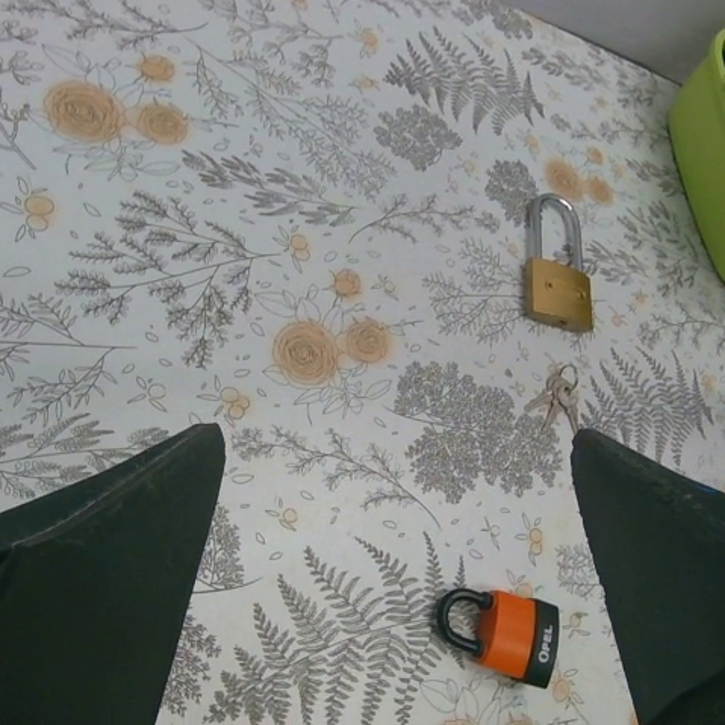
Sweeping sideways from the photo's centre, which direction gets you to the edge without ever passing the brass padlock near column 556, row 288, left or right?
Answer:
left
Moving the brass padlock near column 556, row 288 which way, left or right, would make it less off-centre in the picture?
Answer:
left
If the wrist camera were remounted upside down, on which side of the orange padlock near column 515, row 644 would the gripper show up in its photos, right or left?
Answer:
right
